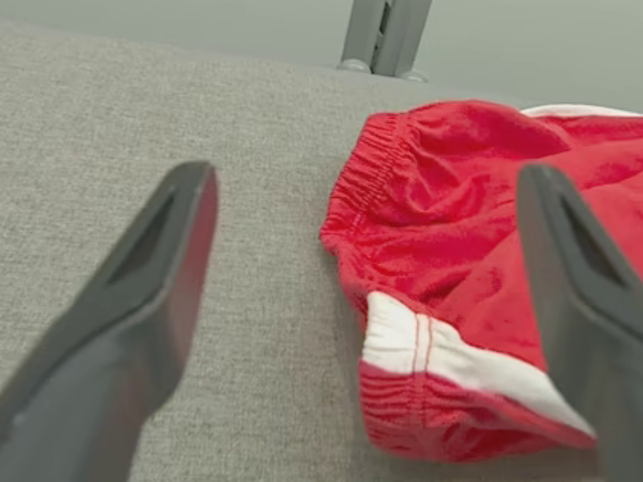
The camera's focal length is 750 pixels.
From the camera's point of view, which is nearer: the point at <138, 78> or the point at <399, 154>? the point at <399, 154>
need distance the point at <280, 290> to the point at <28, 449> approx. 20.4 cm
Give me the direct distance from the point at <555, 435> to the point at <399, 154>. approx. 12.9 cm
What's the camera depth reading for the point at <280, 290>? approx. 27.1 cm
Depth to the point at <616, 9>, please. approx. 73.1 cm
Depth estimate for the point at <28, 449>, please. approx. 6.7 cm
